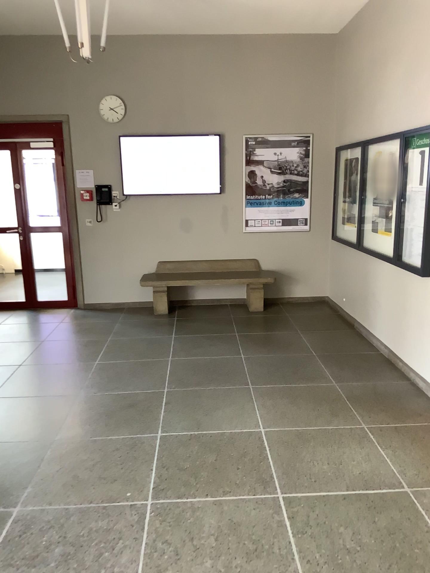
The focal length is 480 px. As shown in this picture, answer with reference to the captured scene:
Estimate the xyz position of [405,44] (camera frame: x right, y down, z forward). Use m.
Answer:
(1.57, -1.94, 3.94)

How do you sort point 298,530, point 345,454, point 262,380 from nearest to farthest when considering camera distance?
point 298,530, point 345,454, point 262,380

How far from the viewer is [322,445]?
9.77 feet

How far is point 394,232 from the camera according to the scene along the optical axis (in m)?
4.23

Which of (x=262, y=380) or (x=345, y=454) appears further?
(x=262, y=380)

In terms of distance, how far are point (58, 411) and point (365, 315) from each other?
3069 mm

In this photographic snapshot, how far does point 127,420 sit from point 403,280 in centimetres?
255

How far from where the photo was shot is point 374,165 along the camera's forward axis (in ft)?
14.9

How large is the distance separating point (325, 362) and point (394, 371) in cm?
58

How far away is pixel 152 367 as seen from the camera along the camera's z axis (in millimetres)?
4285

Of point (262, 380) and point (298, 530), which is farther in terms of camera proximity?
point (262, 380)

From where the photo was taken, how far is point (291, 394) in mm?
3693

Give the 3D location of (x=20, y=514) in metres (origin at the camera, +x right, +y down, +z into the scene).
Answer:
(-0.99, 1.19, 2.44)

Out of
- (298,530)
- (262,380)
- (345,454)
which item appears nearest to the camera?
(298,530)

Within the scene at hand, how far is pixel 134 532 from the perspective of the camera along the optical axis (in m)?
2.29

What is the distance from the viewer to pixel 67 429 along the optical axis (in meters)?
3.25

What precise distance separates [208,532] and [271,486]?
476mm

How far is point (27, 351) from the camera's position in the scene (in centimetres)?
475

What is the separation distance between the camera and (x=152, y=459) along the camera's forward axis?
2883 millimetres

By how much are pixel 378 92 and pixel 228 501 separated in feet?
12.4

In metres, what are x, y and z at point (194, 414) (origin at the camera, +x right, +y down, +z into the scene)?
(-0.14, 0.95, 3.41)

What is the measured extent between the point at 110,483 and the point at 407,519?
1558mm
